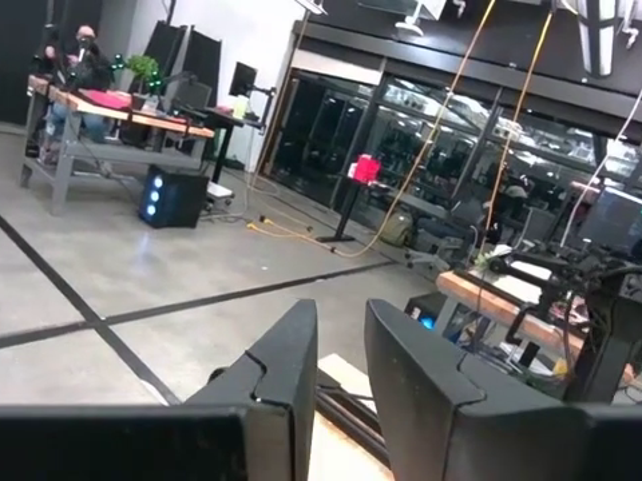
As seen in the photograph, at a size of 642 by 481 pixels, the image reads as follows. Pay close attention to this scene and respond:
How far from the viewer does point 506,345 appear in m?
3.068

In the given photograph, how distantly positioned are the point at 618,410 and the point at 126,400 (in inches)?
79.43

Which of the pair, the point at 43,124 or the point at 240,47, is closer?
the point at 43,124

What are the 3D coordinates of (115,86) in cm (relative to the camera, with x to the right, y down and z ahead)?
(-166.9, -125.4, 345.3)

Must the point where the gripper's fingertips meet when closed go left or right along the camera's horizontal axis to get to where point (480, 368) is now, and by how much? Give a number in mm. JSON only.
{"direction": "right", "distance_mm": 19}

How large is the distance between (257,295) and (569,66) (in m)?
3.712

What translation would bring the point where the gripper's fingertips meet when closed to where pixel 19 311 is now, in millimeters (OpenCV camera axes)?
(-1467, 326, 1916)

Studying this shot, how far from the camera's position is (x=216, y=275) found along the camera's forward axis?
3.119 m

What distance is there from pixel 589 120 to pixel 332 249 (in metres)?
2.785

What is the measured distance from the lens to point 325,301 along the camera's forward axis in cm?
336.5

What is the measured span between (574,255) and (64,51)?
12.509ft

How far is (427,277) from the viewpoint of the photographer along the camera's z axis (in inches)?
193.62

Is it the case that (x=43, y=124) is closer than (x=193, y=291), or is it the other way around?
(x=193, y=291)

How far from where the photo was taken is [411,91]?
512.1cm

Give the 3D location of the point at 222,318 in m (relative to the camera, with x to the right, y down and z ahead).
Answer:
(-0.601, 0.476, 2.617)

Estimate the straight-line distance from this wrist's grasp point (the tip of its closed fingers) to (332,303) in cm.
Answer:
327.8

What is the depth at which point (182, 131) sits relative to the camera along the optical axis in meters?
3.629

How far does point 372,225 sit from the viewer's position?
551.3cm

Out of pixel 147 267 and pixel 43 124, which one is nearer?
pixel 147 267

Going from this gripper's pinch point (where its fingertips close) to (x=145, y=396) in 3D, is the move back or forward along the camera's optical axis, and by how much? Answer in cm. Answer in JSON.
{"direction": "forward", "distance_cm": 170.4}

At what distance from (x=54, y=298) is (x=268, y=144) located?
4.216 m

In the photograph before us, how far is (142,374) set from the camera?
75.61 inches

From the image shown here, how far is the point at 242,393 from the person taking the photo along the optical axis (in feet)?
0.199

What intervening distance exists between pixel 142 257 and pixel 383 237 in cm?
319.7

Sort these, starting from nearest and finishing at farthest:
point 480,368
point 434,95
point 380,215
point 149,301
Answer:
1. point 480,368
2. point 149,301
3. point 434,95
4. point 380,215

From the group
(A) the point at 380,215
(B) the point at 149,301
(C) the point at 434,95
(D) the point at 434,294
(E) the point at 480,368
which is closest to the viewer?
(E) the point at 480,368

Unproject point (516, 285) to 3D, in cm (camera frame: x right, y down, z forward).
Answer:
(89.2, 20.5, 200.2)
